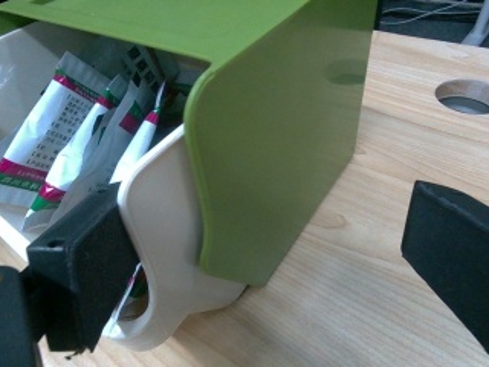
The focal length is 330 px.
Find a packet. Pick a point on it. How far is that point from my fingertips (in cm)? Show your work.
Where the fingertips would meet: at (265, 202), depth ≈ 11.2 cm
Packet: at (63, 106), depth ≈ 15.5 cm
Ahead = object depth - fingertip depth = 15.5 - 11.2 = 4.3 cm
Right of the fingertips ≈ -9.1 cm
Down from the fingertips ≈ -4.3 cm
Distance = √(ahead² + right² + down²) = √(4.3² + (-9.1)² + (-4.3)²) = 10.9 cm
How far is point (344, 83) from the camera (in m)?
0.166
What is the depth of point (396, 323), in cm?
15.7
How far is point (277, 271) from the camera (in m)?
0.184
